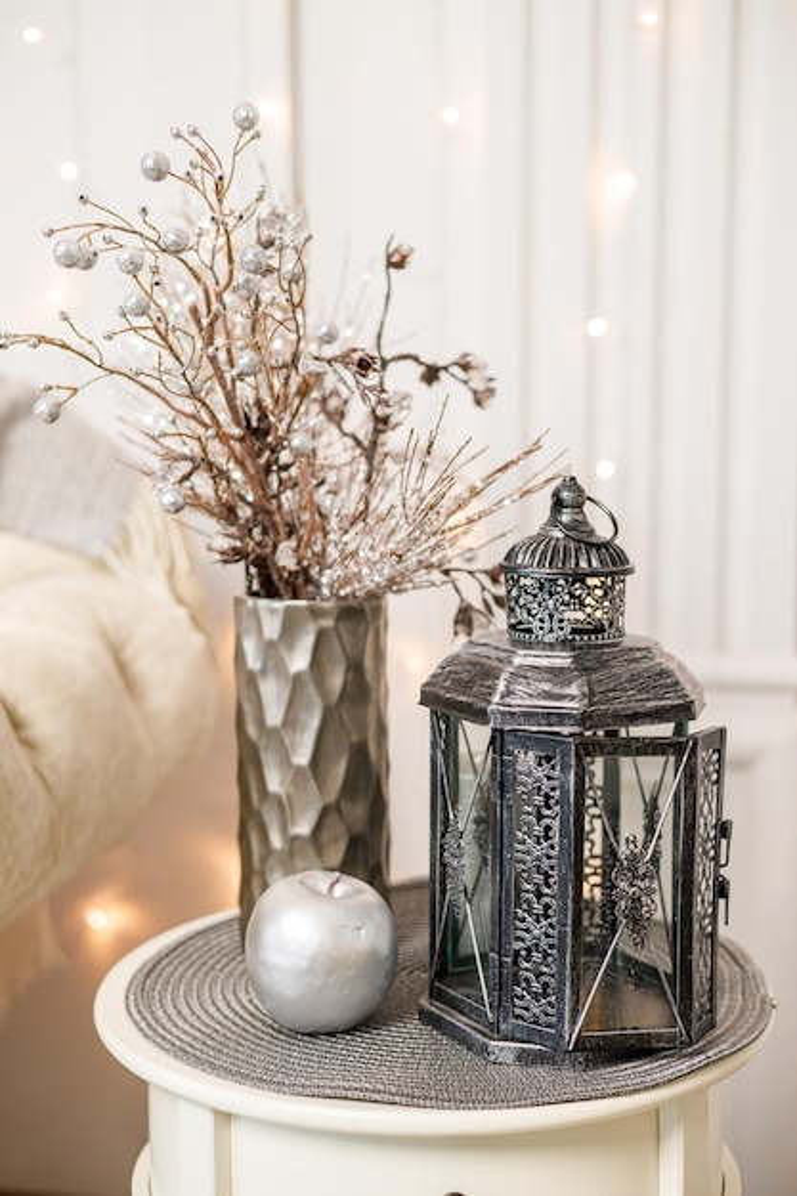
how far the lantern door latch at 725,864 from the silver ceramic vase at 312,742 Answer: 26.3 cm
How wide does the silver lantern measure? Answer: 16.0 cm
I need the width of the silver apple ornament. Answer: 8.6 cm
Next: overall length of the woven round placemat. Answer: 34.9 cm
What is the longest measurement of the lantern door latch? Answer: 6.2 cm
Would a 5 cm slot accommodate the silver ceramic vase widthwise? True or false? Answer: False
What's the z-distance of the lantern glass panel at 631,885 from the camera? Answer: 112.1 cm
